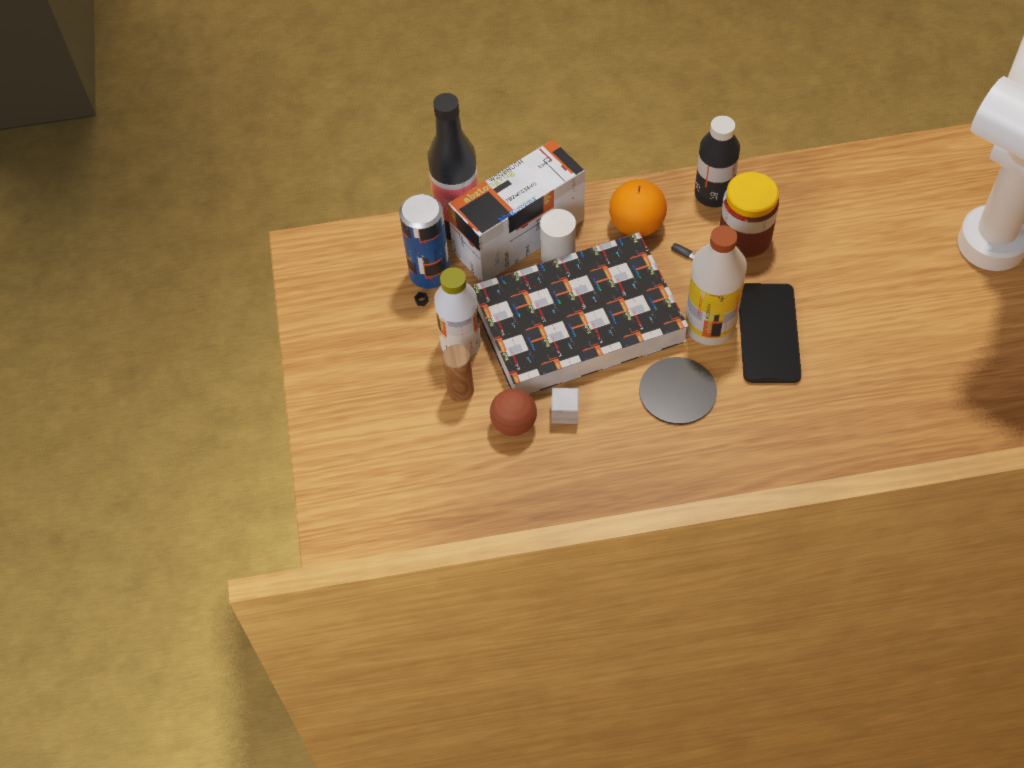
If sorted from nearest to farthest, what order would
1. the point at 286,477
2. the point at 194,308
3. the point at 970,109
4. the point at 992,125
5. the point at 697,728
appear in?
1. the point at 992,125
2. the point at 697,728
3. the point at 286,477
4. the point at 194,308
5. the point at 970,109

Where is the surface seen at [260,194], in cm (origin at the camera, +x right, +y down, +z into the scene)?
(-51.9, -39.1, 287.5)

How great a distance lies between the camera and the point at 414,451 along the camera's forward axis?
1670 mm

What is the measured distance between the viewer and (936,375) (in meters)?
1.700

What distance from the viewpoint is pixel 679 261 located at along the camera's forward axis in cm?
180.3

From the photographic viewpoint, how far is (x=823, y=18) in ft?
10.110

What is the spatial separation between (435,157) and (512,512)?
17.57 inches

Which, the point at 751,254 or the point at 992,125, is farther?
the point at 751,254

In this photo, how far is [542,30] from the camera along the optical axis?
121.73 inches

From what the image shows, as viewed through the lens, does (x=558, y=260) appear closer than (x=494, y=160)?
Yes

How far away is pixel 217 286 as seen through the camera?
9.042ft

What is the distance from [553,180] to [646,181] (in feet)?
0.422

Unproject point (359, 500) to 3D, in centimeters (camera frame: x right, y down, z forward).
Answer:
(-17.9, 13.7, 163.8)

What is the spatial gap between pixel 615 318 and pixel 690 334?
3.91 inches

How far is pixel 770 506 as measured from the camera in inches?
45.76

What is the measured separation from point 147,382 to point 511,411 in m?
1.225

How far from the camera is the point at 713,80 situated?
2996 mm
